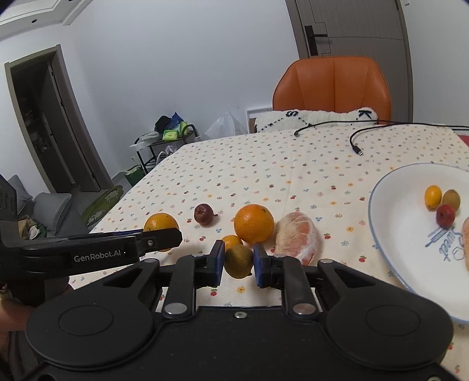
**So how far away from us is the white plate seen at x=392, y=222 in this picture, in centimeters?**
about 18.0cm

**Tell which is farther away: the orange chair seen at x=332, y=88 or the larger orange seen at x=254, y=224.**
the orange chair

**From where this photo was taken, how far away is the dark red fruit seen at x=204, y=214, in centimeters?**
about 26.6cm

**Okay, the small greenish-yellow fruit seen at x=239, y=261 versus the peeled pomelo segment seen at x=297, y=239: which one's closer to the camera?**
the small greenish-yellow fruit

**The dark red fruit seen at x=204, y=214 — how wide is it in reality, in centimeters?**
about 2.6cm

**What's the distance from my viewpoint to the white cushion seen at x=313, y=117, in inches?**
about 28.5in

